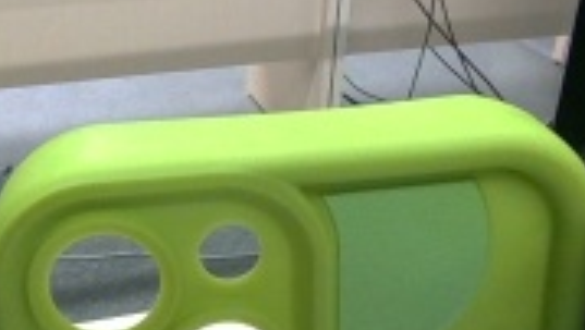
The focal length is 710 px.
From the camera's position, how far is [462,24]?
178.5cm

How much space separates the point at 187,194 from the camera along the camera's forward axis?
0.270 feet

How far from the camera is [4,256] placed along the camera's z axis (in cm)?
8.0

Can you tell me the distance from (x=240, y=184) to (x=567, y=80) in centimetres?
145.6

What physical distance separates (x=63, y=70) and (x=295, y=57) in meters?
0.550

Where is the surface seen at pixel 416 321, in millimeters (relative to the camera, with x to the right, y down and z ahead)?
(16, 20, 93)

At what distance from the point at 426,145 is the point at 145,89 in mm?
2323

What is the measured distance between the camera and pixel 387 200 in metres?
0.088

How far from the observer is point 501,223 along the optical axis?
92mm

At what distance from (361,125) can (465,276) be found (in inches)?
0.92

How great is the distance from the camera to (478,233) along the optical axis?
91mm

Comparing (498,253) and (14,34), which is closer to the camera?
(498,253)

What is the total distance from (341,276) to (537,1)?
187.7 cm

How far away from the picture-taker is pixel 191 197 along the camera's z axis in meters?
0.083

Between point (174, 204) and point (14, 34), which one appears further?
point (14, 34)

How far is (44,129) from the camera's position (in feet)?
6.753

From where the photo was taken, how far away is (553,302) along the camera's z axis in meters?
0.095

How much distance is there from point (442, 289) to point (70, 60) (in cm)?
156.9

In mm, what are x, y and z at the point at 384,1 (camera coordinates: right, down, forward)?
(211, -384, 1687)

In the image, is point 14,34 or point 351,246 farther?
point 14,34

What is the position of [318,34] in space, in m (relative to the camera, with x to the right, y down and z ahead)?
(0.059, -0.312, 1.706)
